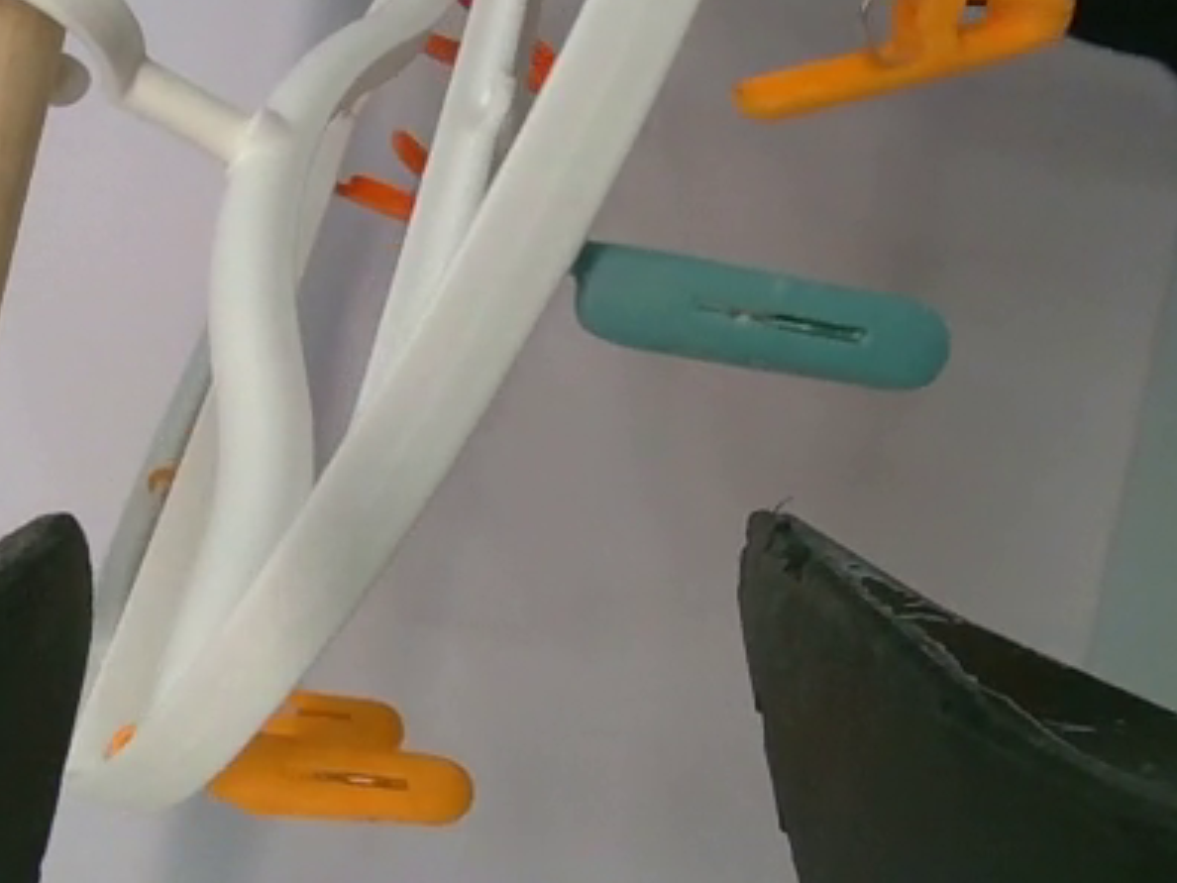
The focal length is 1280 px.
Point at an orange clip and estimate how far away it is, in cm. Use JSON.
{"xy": [331, 771], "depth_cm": 26.8}
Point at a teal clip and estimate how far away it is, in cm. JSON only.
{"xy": [670, 304], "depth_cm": 19.5}
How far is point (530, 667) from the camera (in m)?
0.62
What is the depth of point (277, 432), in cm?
27.5
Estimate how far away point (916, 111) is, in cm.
64.7
